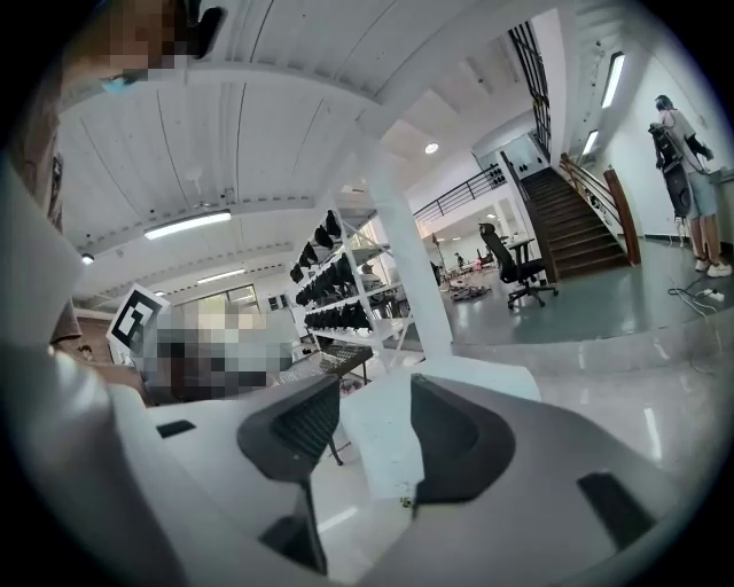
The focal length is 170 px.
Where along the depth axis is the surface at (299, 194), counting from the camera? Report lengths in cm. Estimated at 246.9 cm.
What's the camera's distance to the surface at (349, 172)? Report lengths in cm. That's 201.9 cm.
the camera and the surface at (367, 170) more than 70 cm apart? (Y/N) Y.
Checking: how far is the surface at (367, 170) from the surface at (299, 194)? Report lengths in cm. That's roughly 146.9 cm.
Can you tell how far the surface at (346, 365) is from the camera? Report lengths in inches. It's about 40.9 in away.
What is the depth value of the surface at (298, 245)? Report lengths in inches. 159.0 in.
